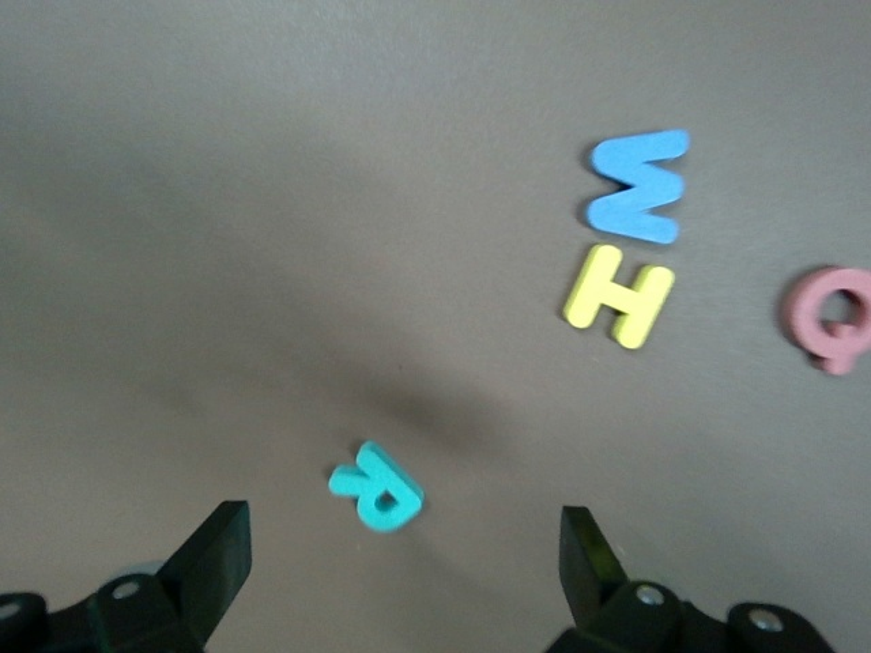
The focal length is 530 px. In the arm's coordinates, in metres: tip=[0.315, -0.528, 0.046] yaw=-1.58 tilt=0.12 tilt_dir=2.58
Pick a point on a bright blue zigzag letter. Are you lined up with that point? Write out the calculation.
Bright blue zigzag letter: pixel (621, 159)
Going straight down, the gripper lands at: (423, 458)
Error right in the image ~ 0.074 m
Error up in the image ~ 0.115 m
Image right, in the arm's axes = (cos(yaw), sin(yaw)) = (cos(-1.58), sin(-1.58)) = (-0.009, -1.000)
Image up, in the arm's axes = (-sin(yaw), cos(yaw)) = (1.000, -0.009)
Move = error right * image right + error up * image up = 0.074 * (-0.009, -1.000) + 0.115 * (1.000, -0.009) = (0.114, -0.075) m
New position = tip + move = (0.315, -0.528) + (0.114, -0.075) = (0.429, -0.603) m
Distance to move = sqrt(0.114**2 + (-0.075)**2) = 0.136 m
Lined up (within 0.02 m)? 0.136 >= 0.02, so no
